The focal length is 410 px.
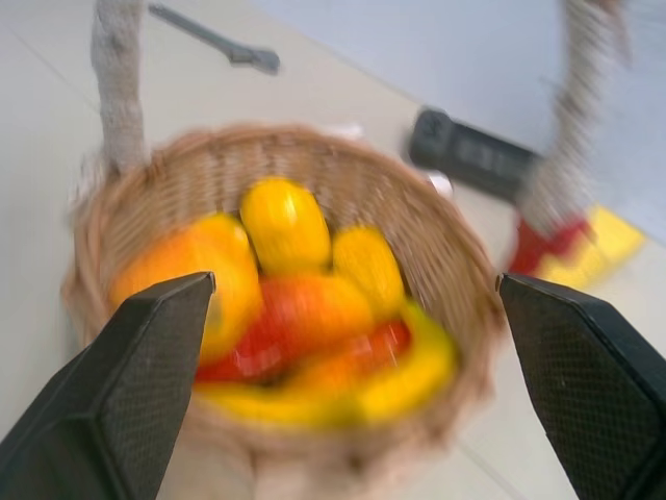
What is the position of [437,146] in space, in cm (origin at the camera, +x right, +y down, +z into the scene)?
(11.5, -10.7, 42.5)

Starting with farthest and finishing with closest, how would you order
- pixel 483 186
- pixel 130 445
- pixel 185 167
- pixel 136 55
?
pixel 483 186, pixel 185 167, pixel 136 55, pixel 130 445

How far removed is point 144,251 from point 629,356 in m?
0.20

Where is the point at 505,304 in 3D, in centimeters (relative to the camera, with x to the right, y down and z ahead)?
(4.4, 1.3, 10.0)

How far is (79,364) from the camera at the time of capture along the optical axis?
61 millimetres

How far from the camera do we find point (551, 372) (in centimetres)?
7.8

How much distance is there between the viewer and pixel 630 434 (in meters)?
0.06

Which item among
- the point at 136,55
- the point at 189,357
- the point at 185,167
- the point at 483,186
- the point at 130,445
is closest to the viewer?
the point at 130,445

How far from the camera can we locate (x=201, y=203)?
0.801 ft

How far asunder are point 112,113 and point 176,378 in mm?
134

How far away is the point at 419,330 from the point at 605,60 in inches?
6.01

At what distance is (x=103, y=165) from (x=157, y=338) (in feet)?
0.49

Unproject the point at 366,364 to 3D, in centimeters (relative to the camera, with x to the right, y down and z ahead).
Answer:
(2.1, 5.9, 21.3)

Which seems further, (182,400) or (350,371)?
(350,371)

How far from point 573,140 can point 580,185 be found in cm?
2.1

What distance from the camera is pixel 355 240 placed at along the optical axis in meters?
0.26

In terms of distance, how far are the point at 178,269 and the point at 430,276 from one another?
0.15m

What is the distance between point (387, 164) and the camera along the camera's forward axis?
0.875 ft

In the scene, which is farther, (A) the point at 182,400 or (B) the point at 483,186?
(B) the point at 483,186

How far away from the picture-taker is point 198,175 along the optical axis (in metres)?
0.24

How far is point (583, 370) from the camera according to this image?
0.223 feet

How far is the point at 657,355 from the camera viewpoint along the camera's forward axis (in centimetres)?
6.1

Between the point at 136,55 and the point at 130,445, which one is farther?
the point at 136,55
